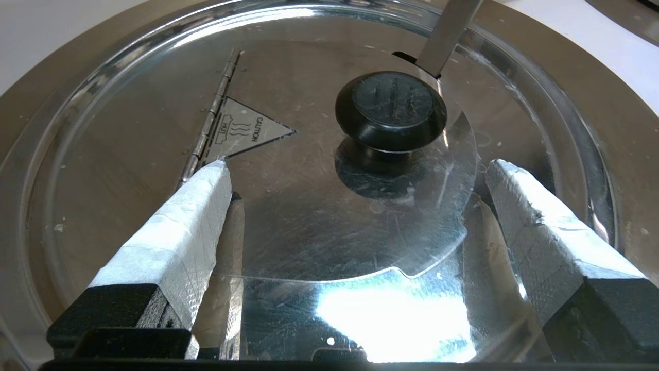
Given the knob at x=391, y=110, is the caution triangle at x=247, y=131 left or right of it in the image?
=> Left
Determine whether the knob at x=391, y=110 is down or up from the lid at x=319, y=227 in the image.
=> Up
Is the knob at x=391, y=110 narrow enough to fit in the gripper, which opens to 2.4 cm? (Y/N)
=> N
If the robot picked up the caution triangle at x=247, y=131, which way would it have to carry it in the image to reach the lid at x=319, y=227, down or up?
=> Down
